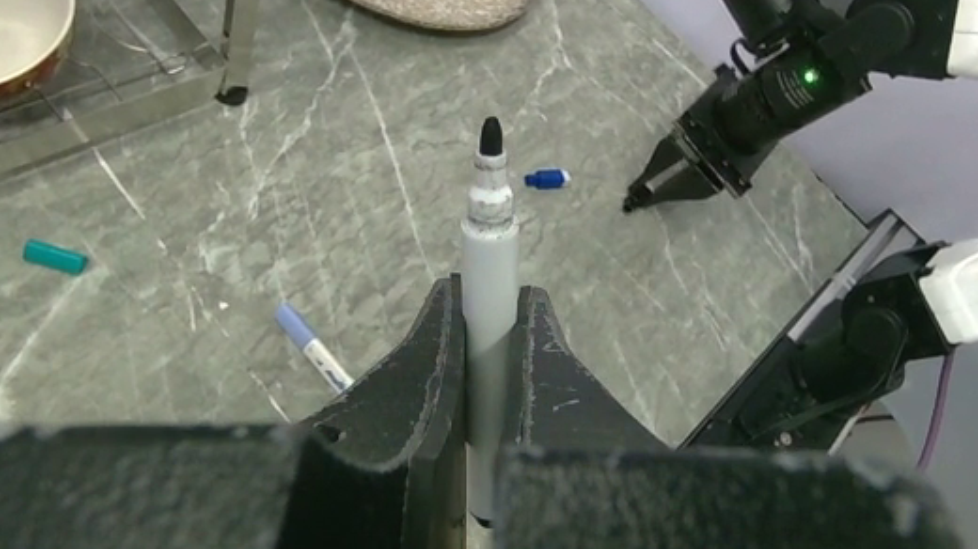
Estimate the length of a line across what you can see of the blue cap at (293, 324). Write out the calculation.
True size ≈ 3.0 cm
Opposite edges: (279, 306), (308, 343)
Size in pixels = √((308 - 279)² + (343 - 306)²) = 47 px
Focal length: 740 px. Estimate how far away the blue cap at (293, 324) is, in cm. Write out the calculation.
Distance from the camera = focal length · true size / size in pixels = 740 · 3.0 / 47 = 47.2 cm
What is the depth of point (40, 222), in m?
0.431
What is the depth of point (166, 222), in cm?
46.3
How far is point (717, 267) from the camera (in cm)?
65.0
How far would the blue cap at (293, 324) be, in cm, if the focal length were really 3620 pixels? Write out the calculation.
Distance from the camera = focal length · true size / size in pixels = 3620 · 3.0 / 47 = 231.1 cm
